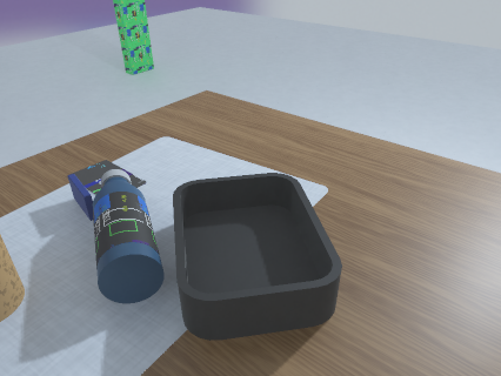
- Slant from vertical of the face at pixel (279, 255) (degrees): 90
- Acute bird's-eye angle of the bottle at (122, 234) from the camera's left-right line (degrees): 71
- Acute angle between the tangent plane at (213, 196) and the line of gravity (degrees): 0
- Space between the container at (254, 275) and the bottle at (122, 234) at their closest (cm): 1.1
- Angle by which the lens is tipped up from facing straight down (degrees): 59
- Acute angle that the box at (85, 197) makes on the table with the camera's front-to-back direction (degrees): 36
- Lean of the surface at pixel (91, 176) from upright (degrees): 90
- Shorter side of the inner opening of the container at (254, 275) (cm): 10.7
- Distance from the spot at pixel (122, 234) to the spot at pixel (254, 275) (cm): 11.0
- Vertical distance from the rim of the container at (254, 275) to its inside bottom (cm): 3.4
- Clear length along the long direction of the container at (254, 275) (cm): 14.9
